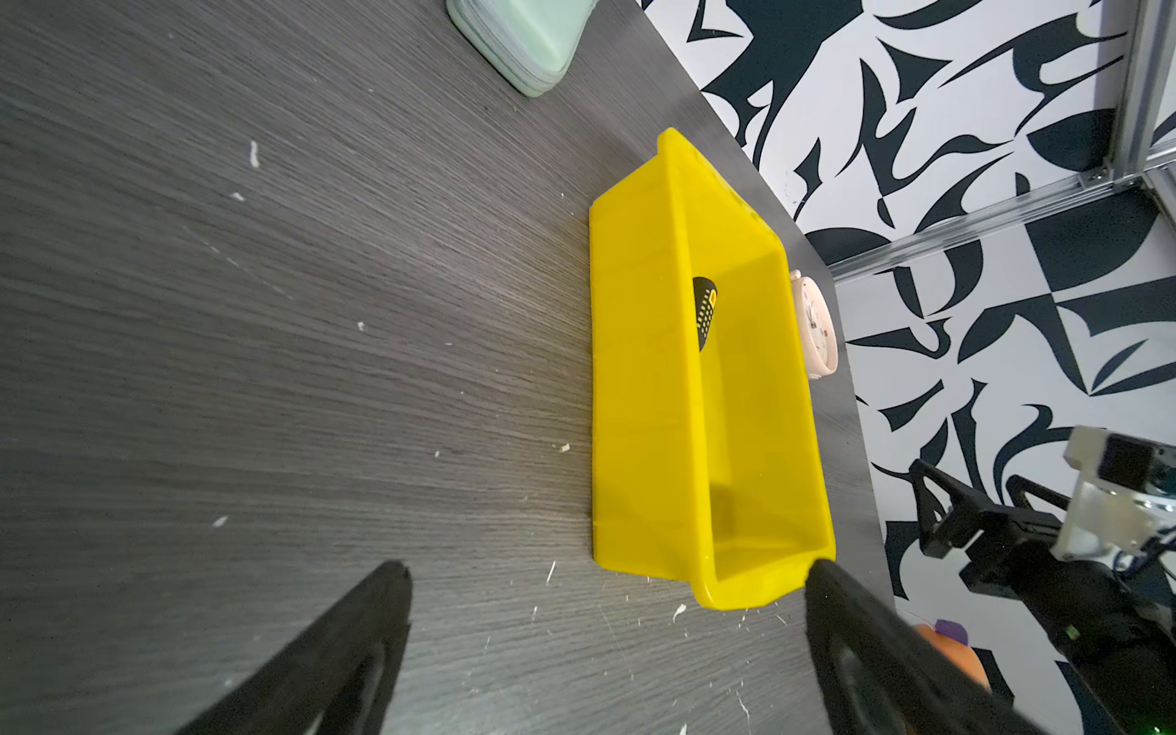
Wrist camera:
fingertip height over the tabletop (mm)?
~98 millimeters
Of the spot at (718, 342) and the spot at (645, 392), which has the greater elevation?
The spot at (645, 392)
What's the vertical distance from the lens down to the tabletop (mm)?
~172 millimeters
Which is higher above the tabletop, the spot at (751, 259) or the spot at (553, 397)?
The spot at (751, 259)
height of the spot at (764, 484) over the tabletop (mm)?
~39 millimeters
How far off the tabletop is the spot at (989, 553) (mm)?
~152 millimeters
